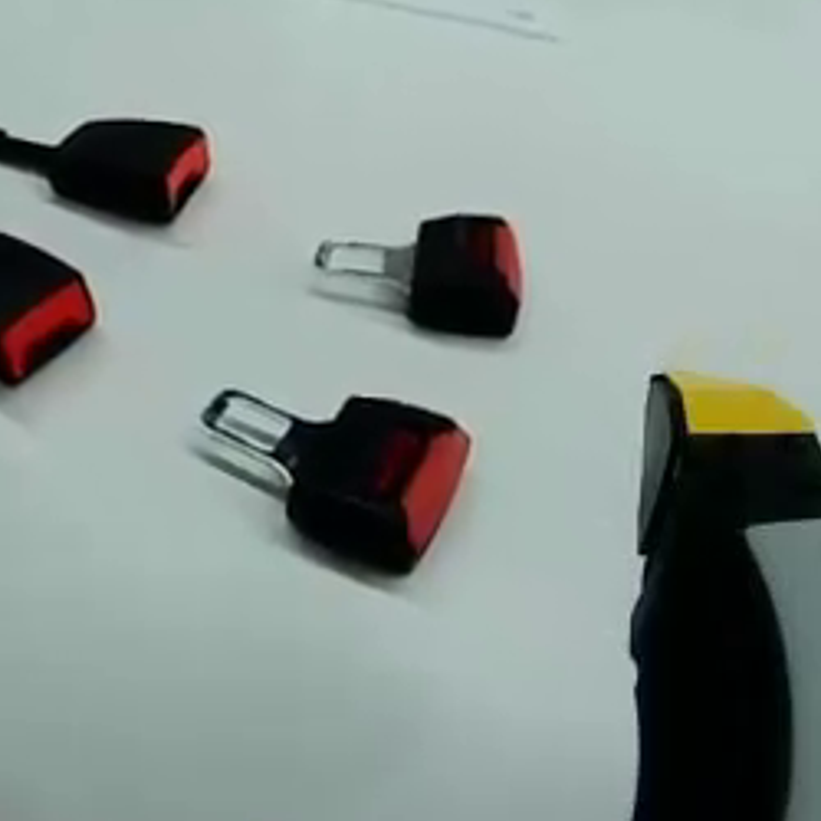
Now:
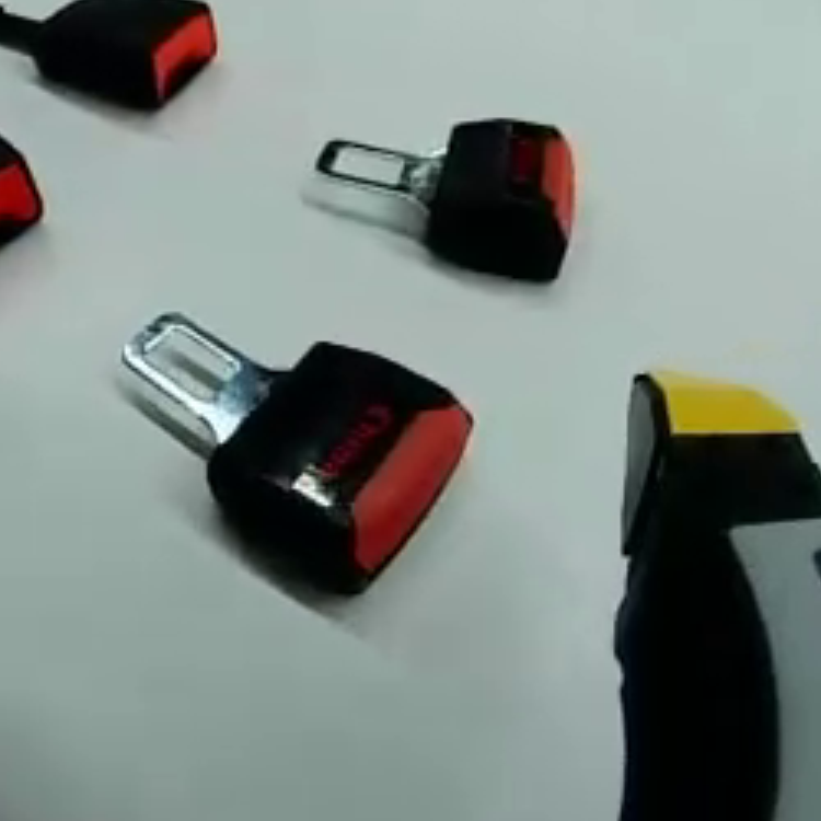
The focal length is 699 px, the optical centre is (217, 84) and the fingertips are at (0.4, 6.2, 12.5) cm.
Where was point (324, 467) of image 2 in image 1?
[375, 483]
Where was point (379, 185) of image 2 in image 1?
[366, 274]
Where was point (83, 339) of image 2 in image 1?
[154, 417]
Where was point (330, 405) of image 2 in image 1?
[369, 440]
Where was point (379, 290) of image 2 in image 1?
[377, 354]
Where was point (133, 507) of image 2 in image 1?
[223, 539]
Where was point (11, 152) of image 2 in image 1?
[70, 272]
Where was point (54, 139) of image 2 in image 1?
[84, 253]
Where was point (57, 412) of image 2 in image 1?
[141, 473]
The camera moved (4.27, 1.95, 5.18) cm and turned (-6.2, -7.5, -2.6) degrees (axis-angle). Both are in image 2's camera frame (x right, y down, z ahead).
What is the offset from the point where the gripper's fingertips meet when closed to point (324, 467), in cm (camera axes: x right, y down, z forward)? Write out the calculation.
Match in image 1: (375, 483)
Lens distortion: too large to triangulate
Estimated depth: about 13.0 cm
Right of the camera: about 2.3 cm
Down from the camera: about 8.1 cm
From the fingertips = (right, down, depth) - fingertips = (2.3, 8.1, 13.0) - (0.4, 6.2, 12.5) = (1.9, 1.9, 0.5) cm
Between the fingers? no
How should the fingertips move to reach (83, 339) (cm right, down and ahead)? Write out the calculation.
Match in image 1: (154, 417)
Lens distortion: large, but it mostly cancels out here
Without the rotation = (154, 417) rotated by (6.2, 7.5, 2.6) degrees = (234, 326)
Shift in x = 234 - 83 = 151 px
Pixels from centre = 234 - 217 = 17 px
Depth = (focal length * move right - pixels from centre * move ahead) / shift = (699 * 4.27 - 17 * 5.18) / 151 = (2984.73 - 88.06) / 151 = 2896.67 / 151 = 19.2 cm
Right of the camera: about -3.9 cm
Down from the camera: about 7.4 cm
From the fingertips = (right, down, depth) - fingertips = (-3.9, 7.4, 19.2) - (0.4, 6.2, 12.5) = (-4.3, 1.2, 6.7) cm
Between the fingers? no
